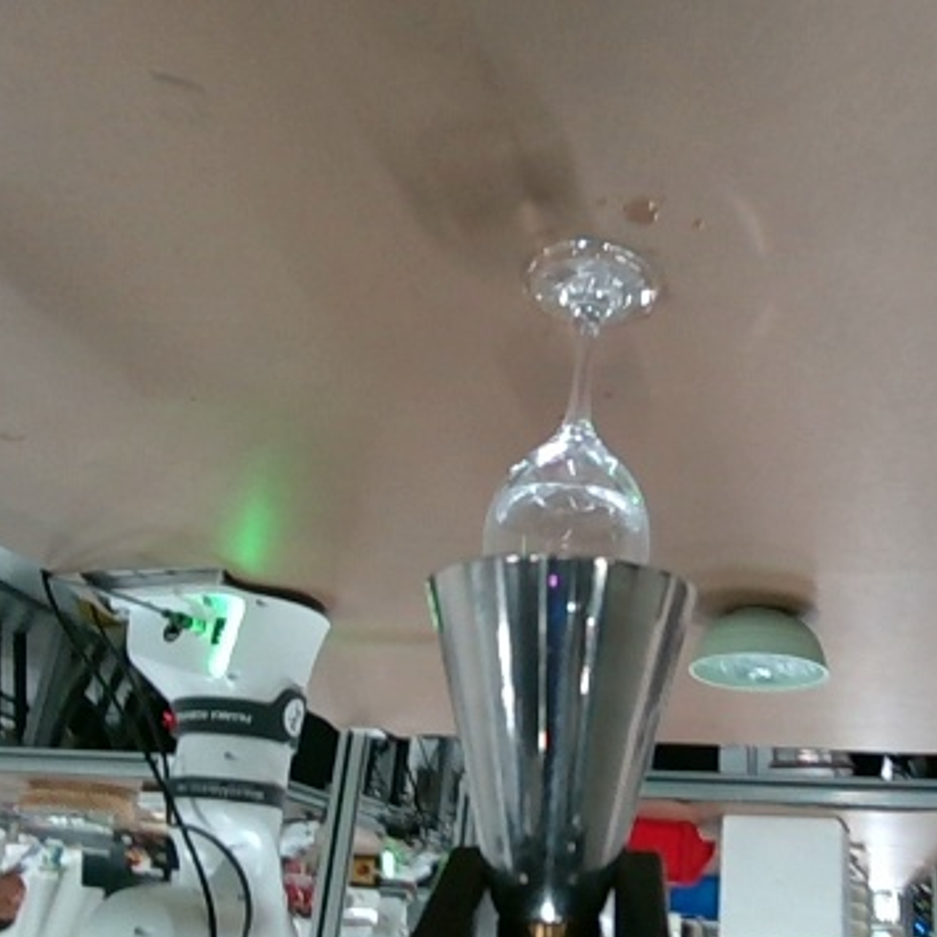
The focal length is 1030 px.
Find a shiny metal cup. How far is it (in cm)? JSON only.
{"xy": [563, 647], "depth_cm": 14.0}
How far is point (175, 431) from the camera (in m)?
0.704
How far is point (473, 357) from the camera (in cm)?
59.3
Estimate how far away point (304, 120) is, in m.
0.427
